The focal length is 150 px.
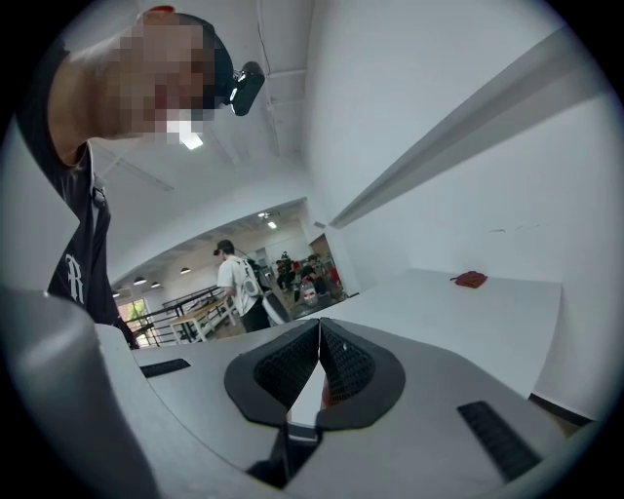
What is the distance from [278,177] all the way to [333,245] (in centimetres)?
143.7

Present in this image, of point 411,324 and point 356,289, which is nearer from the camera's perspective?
point 411,324

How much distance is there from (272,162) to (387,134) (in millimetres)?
2211

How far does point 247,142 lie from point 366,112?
79.91 inches

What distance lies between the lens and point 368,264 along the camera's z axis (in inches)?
68.10

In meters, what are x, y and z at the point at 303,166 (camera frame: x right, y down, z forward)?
(-0.183, -1.383, 2.367)

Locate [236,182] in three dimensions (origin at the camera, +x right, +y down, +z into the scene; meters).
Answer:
(-1.280, -1.042, 2.155)

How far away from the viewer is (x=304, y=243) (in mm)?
4778

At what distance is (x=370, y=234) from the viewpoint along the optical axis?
143.8 centimetres

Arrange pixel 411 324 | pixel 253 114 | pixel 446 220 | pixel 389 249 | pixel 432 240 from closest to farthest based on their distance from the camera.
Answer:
pixel 411 324, pixel 446 220, pixel 432 240, pixel 389 249, pixel 253 114

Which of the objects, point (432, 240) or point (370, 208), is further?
point (370, 208)

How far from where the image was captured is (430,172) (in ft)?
1.888

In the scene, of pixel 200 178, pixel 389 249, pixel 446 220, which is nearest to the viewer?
pixel 446 220

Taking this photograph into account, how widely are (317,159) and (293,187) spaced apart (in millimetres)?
724

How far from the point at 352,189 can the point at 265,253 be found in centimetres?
390.5

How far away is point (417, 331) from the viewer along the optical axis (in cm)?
42.5

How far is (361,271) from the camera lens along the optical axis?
6.586 ft

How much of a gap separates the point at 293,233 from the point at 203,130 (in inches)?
144.91

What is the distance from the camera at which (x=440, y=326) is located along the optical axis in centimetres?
38.7

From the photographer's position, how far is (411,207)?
2.605 feet

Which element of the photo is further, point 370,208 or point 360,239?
point 360,239

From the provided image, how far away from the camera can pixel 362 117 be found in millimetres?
686

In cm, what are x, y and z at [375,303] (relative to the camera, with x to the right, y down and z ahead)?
(34.6, 32.5, 76.5)
